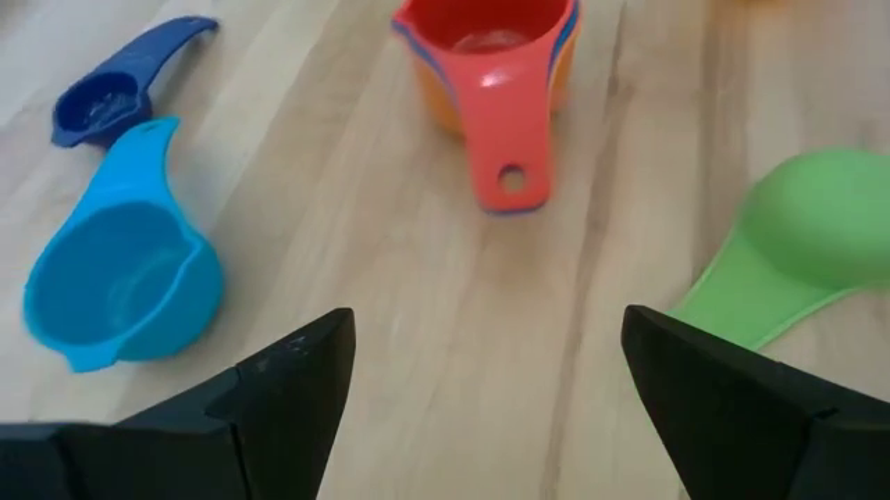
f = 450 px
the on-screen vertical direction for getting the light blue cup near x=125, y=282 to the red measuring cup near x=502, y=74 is up
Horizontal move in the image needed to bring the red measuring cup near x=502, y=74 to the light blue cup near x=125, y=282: left.
